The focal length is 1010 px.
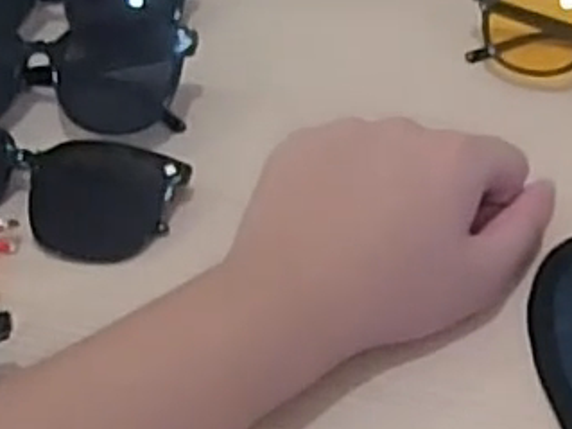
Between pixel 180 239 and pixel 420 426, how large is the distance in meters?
0.134

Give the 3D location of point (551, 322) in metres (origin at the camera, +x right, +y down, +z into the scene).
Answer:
(0.102, 0.041, 0.387)

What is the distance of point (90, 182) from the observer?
1.460ft

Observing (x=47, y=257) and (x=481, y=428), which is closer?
(x=481, y=428)

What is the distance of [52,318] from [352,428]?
0.129 metres

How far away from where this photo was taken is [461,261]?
1.241 ft

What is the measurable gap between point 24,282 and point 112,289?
0.117 feet

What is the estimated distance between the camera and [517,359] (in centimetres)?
38.0

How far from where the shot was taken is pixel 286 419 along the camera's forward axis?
36.8 centimetres

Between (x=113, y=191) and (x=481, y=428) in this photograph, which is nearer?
(x=481, y=428)

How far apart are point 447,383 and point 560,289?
0.060 m

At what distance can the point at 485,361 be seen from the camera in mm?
382

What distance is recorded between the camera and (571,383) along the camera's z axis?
368 mm

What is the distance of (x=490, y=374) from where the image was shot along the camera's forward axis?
0.378 meters

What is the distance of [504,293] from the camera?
1.295 ft

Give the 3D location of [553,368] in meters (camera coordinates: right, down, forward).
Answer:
(0.099, 0.057, 0.375)

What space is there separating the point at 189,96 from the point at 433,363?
18.3 centimetres

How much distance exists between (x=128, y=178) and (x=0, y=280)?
0.067 meters

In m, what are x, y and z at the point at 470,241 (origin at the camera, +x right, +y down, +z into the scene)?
(0.070, 0.010, 0.381)

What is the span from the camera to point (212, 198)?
450mm
